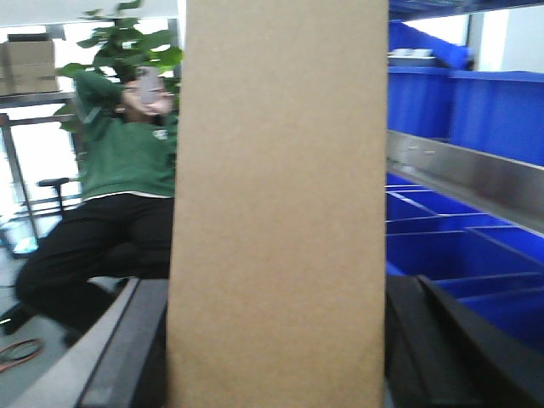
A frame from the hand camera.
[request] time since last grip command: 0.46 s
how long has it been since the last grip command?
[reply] 0.46 s
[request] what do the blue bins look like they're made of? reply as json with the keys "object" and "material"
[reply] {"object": "blue bins", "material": "plastic"}
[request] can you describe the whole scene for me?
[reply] a plain tan object is held up close to the camera between dark gripper parts, blocking the middle of the view. on the right there are rows of blue bins with a metal rail running between them. on the left, someone in a green top and black pants is sitting with a phone held up in front of their face, near a leafy plant and some stacked boxes.
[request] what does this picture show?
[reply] a gripper's view of a plain tan object up close, with blue bins on one side and a seated person holding up a phone on the other.
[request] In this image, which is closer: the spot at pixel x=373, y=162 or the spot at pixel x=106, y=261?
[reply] The spot at pixel x=373, y=162
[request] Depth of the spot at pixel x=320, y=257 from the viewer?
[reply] 9.0 centimetres
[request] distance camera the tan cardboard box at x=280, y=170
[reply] 9.1 centimetres
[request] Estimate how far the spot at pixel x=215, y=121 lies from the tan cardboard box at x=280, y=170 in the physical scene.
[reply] 1.8 centimetres
